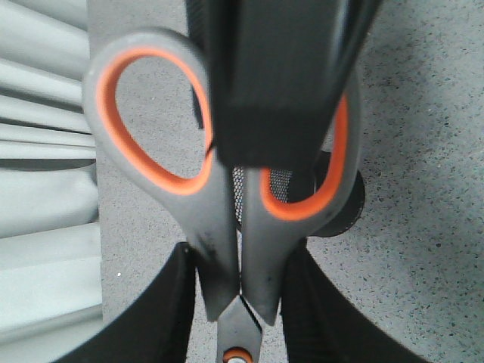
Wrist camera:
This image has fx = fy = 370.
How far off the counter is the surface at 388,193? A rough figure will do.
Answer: Approximately 0 centimeters.
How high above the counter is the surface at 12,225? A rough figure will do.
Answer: Approximately 11 centimeters.
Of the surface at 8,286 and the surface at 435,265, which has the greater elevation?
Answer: The surface at 8,286.
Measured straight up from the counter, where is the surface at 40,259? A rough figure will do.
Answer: Approximately 9 centimeters.
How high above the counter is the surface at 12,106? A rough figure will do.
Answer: Approximately 12 centimeters.
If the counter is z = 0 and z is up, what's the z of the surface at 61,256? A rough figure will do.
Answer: Approximately 6 centimeters.
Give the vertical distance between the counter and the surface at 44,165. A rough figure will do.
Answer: Approximately 7 centimeters.
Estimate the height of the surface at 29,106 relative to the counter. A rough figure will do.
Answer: Approximately 10 centimeters.
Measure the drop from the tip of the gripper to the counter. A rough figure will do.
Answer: Approximately 24 centimeters.
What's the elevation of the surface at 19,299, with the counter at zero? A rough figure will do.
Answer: Approximately 11 centimeters.
